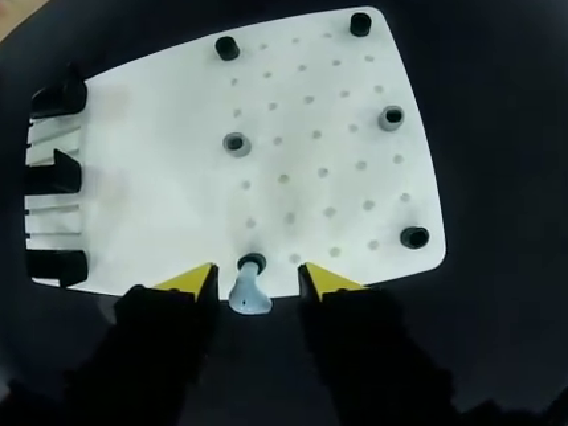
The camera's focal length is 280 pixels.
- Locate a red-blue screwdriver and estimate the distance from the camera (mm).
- no red-blue screwdriver visible
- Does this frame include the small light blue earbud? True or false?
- true
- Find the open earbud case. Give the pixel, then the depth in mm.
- not in frame
